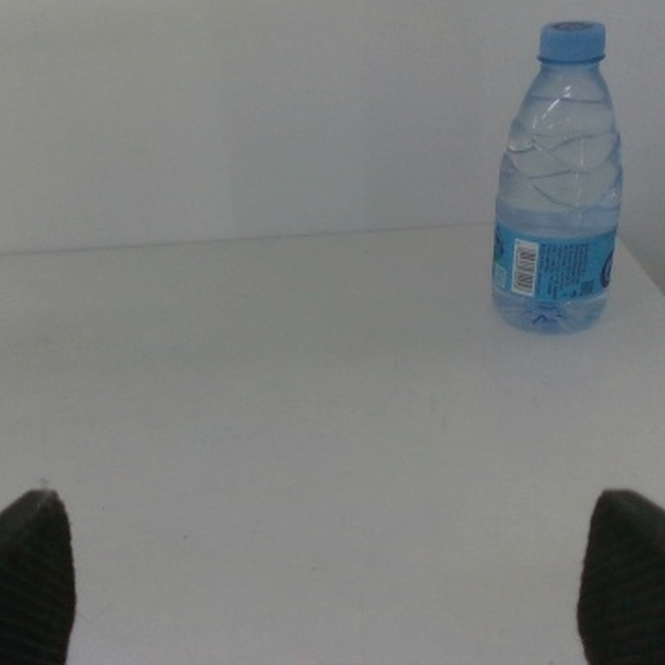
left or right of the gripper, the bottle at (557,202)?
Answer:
Right!
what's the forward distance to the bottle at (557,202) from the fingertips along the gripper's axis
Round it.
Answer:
0.34 metres or so.
